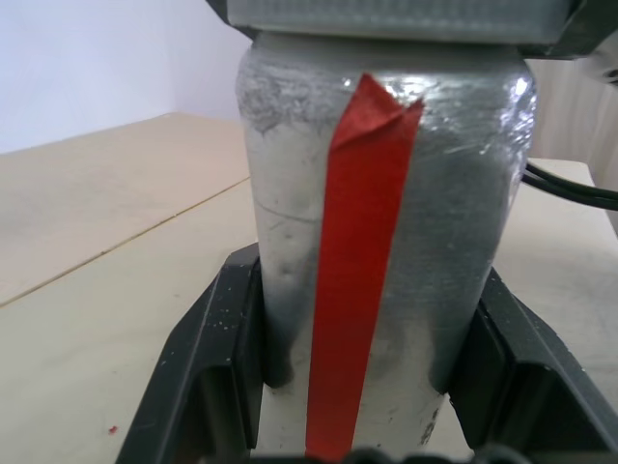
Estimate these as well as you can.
Estimate the camera's range to the spot at pixel (x=237, y=16). Roughly is fine. Use a full sentence.

From where the picture was taken, the spot at pixel (x=237, y=16) is about 58 mm away.

What is the distance between the camera and the spot at pixel (x=580, y=130)? Roughly is fine. Use a full sentence.

The distance from the camera to the spot at pixel (x=580, y=130) comes out to 892 mm.

Where in the image do you see the glossy red strip, and how far from the camera (in millimeters)?

(x=362, y=280), 58 mm

